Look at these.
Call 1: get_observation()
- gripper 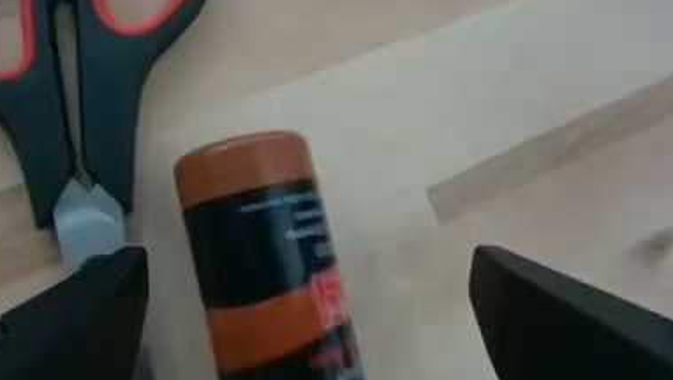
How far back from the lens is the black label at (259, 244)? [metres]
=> 0.123 meters
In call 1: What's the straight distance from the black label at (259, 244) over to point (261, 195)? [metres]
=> 0.011 meters
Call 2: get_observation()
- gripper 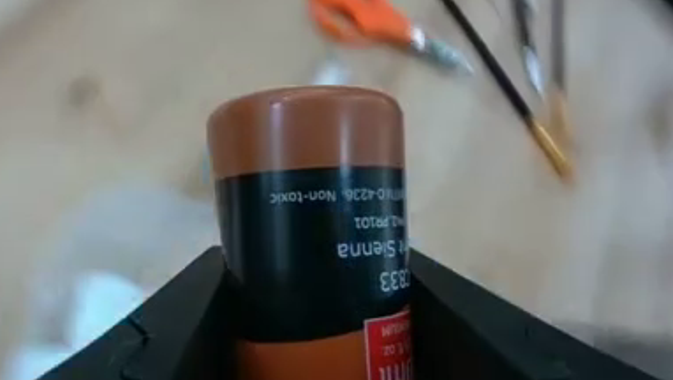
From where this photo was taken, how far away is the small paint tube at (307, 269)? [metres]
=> 0.081 meters
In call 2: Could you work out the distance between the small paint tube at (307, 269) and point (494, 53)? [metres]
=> 0.380 meters
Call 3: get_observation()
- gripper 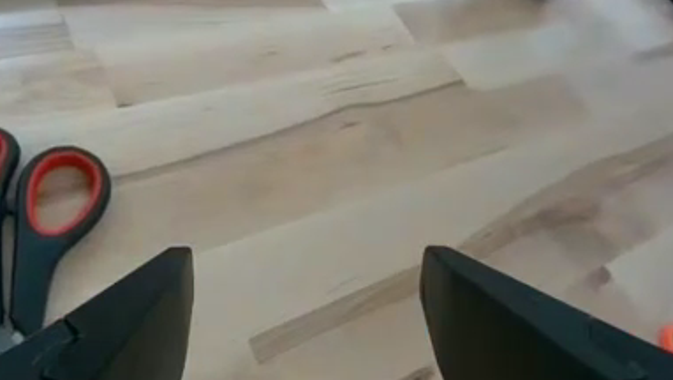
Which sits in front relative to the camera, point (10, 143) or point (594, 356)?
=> Point (594, 356)
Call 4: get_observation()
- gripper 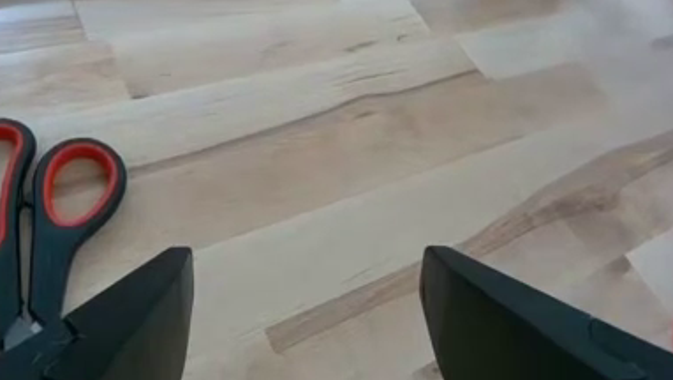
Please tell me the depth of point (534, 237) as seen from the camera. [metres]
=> 0.340 meters
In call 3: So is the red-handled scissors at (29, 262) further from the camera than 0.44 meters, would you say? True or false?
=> False
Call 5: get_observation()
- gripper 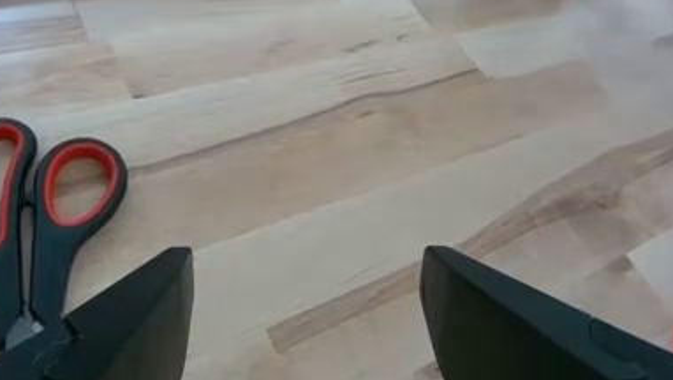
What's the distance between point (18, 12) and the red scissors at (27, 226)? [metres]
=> 0.128 meters
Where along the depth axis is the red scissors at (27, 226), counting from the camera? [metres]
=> 0.227 meters
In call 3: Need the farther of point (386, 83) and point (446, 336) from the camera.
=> Point (386, 83)
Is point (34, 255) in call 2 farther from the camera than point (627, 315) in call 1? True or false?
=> True
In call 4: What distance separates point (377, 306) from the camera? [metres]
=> 0.278 meters
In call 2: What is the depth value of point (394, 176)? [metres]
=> 0.088 meters
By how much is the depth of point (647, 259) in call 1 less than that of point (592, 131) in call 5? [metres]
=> 0.214 meters
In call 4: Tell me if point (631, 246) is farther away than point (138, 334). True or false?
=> True
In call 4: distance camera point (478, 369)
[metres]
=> 0.090 meters
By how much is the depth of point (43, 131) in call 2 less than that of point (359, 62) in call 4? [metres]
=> 0.130 meters
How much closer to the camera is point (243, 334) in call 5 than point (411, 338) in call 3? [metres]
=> 0.039 meters
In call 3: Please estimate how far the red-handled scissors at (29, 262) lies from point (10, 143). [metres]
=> 0.058 meters
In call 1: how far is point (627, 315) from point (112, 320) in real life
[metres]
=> 0.073 meters
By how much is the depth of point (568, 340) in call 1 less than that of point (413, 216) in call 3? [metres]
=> 0.240 meters
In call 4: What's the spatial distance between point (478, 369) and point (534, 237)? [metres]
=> 0.266 meters
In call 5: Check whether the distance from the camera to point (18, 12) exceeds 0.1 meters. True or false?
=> True
